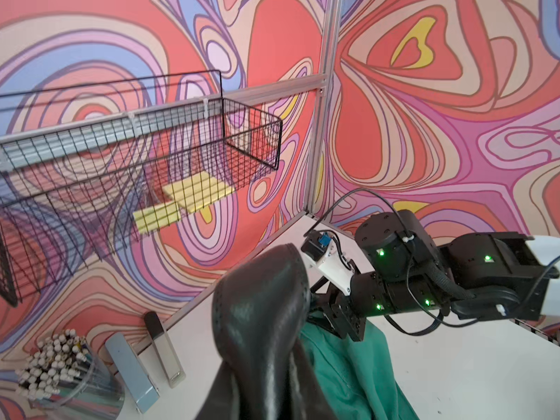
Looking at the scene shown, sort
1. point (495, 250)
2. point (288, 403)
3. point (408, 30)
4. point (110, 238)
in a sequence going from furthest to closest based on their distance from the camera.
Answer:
1. point (408, 30)
2. point (110, 238)
3. point (495, 250)
4. point (288, 403)

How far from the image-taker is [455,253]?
0.974 ft

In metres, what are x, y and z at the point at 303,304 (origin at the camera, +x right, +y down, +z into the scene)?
(0.008, 0.032, 0.087)

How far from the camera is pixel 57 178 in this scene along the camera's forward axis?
323mm

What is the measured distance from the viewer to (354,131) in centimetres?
74.9

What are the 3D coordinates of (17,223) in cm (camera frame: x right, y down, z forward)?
(-37.2, 1.7, 30.3)

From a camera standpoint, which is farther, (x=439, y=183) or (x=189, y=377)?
(x=439, y=183)

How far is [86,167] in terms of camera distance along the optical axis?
34.5 cm

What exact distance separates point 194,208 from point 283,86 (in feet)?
1.337

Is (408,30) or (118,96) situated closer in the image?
(118,96)

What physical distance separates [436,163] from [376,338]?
44.1 cm

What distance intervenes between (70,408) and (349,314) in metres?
0.434

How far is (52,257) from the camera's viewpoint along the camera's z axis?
0.352 m

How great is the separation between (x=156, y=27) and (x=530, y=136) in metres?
0.740

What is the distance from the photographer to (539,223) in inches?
22.51

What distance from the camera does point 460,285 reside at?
0.282m

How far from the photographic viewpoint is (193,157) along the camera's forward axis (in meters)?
0.486

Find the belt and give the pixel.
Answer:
(263,308)
